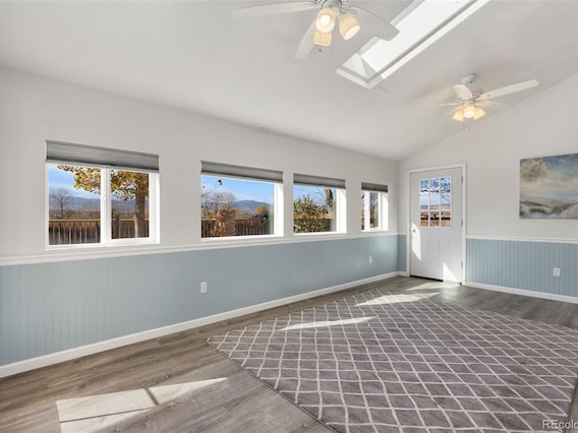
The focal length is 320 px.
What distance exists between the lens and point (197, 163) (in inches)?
133

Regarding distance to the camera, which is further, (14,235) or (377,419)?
(14,235)

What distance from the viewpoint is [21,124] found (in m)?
2.41

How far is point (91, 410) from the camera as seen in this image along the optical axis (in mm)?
1958

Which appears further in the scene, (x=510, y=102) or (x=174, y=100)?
(x=510, y=102)

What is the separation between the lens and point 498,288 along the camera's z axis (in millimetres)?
4968

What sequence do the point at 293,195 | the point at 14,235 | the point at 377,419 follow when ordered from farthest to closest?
the point at 293,195 → the point at 14,235 → the point at 377,419

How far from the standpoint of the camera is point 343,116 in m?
3.94

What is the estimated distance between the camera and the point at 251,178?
3.88m

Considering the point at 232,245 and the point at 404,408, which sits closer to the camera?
the point at 404,408

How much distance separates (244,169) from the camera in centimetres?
380

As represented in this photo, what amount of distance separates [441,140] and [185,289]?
4800mm

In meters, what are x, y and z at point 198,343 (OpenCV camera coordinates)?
(-0.84, 1.18, 2.93)

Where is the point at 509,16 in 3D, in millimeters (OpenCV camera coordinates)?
(1971, -1791, 2872)

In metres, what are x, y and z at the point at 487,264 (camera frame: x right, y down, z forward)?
(3.15, 0.77, 5.08)

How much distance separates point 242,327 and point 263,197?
5.49ft

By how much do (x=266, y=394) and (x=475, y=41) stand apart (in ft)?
11.9

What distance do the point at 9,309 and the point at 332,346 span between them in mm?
2605

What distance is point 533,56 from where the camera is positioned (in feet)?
11.6

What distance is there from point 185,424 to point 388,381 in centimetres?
140

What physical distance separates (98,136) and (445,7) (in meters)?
3.23

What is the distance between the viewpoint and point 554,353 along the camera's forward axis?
2.76 metres

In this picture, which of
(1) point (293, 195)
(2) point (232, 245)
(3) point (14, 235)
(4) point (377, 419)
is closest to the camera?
(4) point (377, 419)
